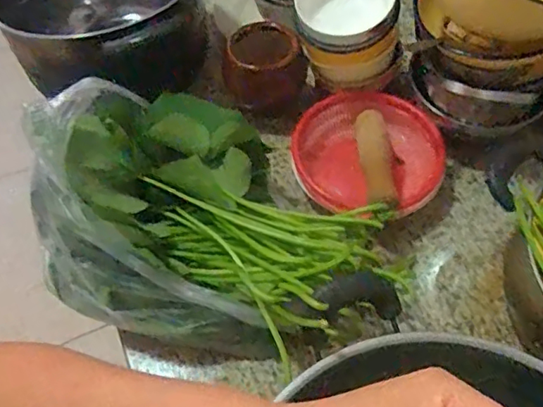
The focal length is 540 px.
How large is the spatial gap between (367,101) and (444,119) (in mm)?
100

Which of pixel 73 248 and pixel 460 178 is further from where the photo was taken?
pixel 460 178

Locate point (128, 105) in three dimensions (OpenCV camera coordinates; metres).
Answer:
(-0.151, -0.104, 0.581)

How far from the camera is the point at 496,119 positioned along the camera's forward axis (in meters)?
0.622

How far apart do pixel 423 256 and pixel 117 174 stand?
13.70 inches

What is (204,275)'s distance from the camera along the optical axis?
0.531 meters

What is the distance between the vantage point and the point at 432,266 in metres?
0.607

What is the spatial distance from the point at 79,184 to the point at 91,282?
0.316ft

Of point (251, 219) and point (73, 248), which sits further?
point (251, 219)

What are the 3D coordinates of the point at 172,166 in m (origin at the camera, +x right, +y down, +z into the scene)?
(-0.102, -0.038, 0.569)

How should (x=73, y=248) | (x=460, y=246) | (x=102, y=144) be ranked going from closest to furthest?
(x=73, y=248), (x=102, y=144), (x=460, y=246)

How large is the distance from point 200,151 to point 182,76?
34.1 cm

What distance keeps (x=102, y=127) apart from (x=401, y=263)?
1.165 ft

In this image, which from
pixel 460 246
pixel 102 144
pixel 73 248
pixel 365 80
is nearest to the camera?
pixel 73 248

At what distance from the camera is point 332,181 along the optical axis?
64.2cm

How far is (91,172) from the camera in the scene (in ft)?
1.797

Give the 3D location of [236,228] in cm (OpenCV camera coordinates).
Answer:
(-3.5, 2.5, 55.3)

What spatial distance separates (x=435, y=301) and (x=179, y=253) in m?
0.279

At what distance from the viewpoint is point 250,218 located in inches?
22.20

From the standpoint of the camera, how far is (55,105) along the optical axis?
507 mm

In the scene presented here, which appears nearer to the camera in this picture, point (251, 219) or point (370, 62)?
point (251, 219)

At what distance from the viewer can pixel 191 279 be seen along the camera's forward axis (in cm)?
53.2

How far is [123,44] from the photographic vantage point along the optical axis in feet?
2.678
